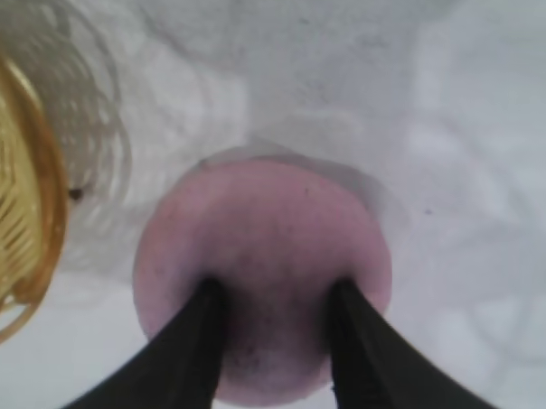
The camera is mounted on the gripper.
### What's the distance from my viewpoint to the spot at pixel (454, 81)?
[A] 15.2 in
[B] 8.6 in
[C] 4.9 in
C

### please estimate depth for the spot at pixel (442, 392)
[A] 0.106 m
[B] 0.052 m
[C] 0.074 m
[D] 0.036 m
C

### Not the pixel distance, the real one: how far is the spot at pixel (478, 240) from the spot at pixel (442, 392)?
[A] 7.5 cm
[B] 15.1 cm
A

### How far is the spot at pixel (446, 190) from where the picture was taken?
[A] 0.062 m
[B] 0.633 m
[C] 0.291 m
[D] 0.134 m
D

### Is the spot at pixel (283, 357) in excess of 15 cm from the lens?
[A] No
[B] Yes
A

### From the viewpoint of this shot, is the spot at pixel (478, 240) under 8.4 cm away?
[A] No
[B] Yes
A

